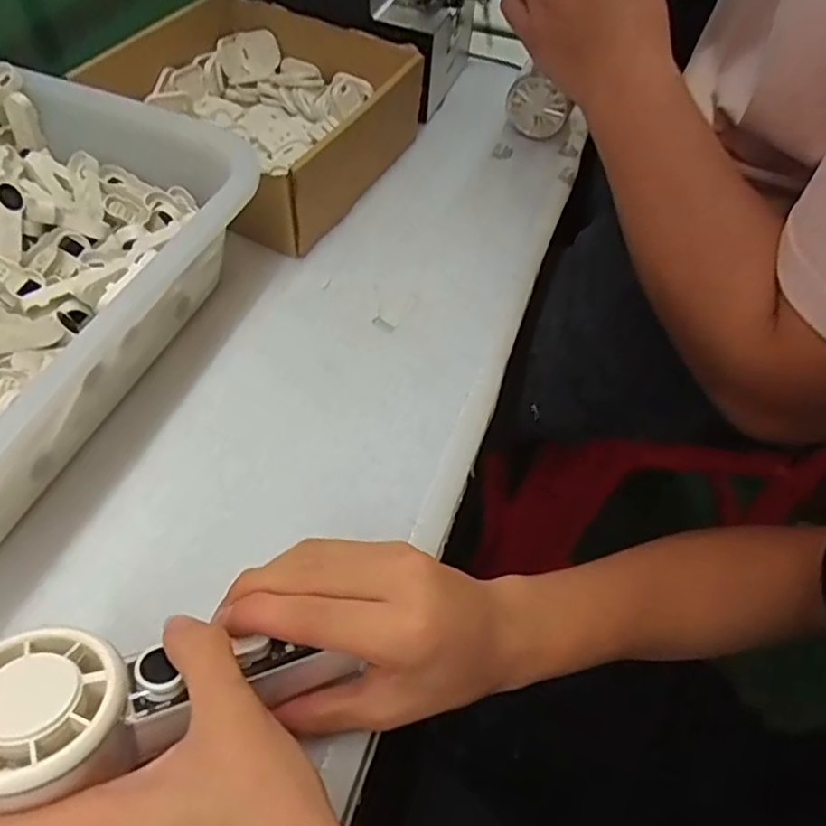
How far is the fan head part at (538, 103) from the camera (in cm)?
53.8
